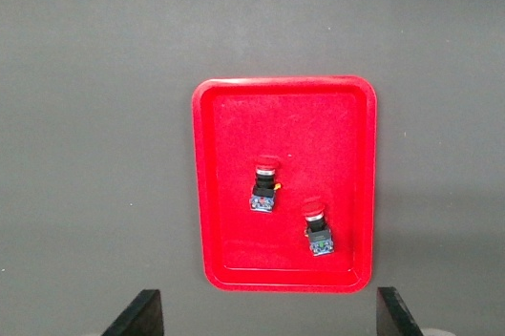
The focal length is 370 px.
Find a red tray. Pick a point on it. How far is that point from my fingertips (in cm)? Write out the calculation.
Where the fingertips would meet: pixel (270, 312), depth ≈ 16.4 cm
Red tray: pixel (313, 123), depth ≈ 55.7 cm
Forward = object depth - fingertip depth = 55.7 - 16.4 = 39.3 cm
Right of the fingertips ≈ 4.0 cm
Down from the fingertips ≈ -13.7 cm
Distance = √(forward² + right² + down²) = √(39.3² + 4.0² + (-13.7)²) = 41.8 cm
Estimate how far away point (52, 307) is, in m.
0.663
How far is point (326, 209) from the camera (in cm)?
58.6
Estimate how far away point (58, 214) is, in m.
0.622
